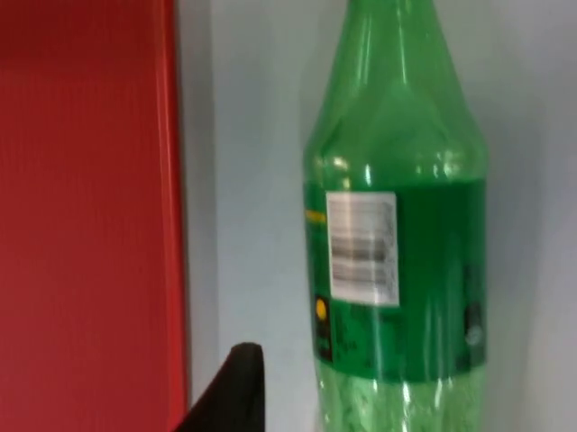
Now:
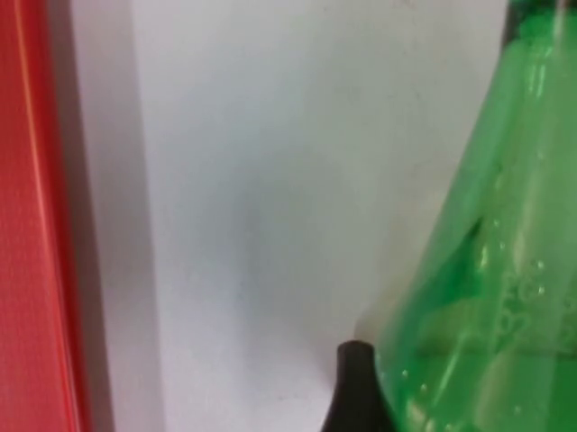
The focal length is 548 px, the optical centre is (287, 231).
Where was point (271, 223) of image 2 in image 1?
[276, 87]
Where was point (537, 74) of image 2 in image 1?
[400, 13]
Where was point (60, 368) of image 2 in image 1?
[168, 160]
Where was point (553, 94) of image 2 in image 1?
[407, 23]
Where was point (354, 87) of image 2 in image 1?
[317, 21]
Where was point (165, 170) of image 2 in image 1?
[225, 59]
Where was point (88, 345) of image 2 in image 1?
[182, 149]
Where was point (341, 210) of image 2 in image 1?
[310, 82]
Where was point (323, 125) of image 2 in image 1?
[302, 39]
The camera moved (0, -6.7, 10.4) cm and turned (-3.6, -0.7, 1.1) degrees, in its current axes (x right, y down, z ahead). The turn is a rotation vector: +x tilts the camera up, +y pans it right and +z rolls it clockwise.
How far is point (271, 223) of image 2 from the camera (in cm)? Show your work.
Same point in image 1: (276, 87)
Lens distortion: small
With the camera's turn undone = (276, 87) rotated by (3.6, 0.7, -1.1) degrees = (279, 50)
Shift in y = 50 - 223 = -173 px
Pixels from centre = 50 - 231 = -181 px
Depth = (focal length · move down - pixels from centre · move ahead) / shift = (548 · (-6.7) - (-181) · 10.4) / (-173) = (-3671.6 - (-1882.4)) / (-173) = -1789.2 / (-173) = 10.3 cm
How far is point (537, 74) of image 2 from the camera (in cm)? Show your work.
Same point in image 1: (400, 13)
Lens distortion: small
With the camera's turn undone = (400, 13) rotated by (3.6, 0.7, -1.1) degrees = (406, -31)
Shift in x = 406 - 537 = -131 px
Pixels from centre = 406 - 287 = 119 px
Depth = (focal length · move right - pixels from centre · move ahead) / shift = (548 · 0 - 119 · 10.4) / (-131) = (0 - 1237.6) / (-131) = -1237.6 / (-131) = 9.4 cm
